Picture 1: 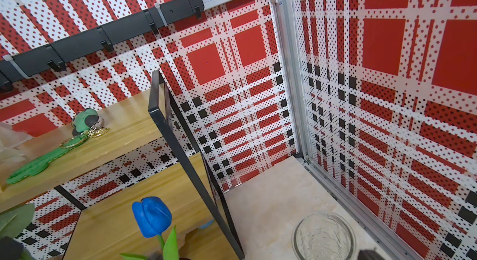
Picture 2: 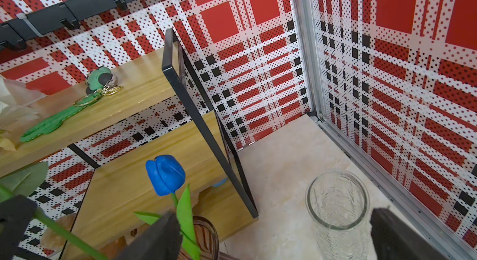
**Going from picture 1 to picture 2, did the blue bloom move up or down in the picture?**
up

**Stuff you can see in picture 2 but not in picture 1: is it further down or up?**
down

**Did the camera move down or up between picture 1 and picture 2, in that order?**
down

